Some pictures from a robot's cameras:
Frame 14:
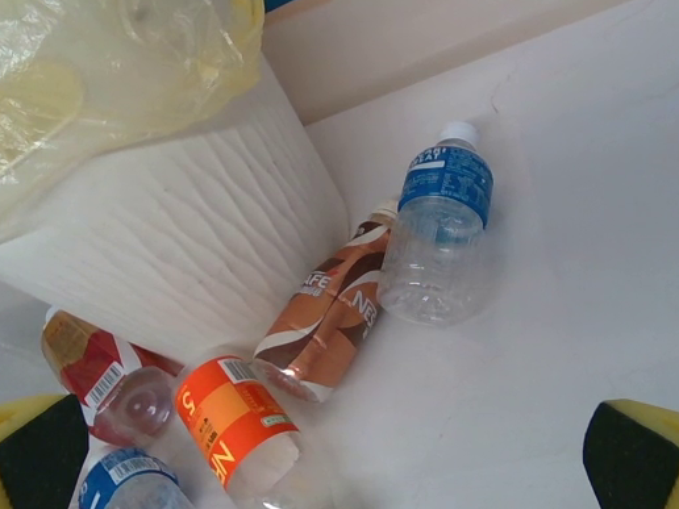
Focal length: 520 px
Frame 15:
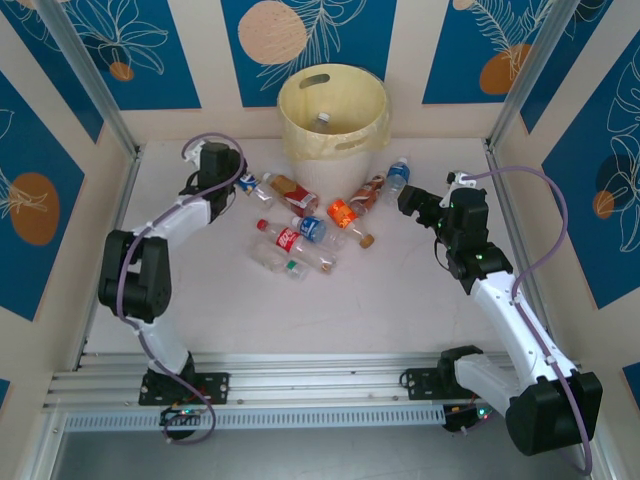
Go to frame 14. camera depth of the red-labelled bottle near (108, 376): 38.5cm
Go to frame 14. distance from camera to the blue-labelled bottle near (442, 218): 34.9cm
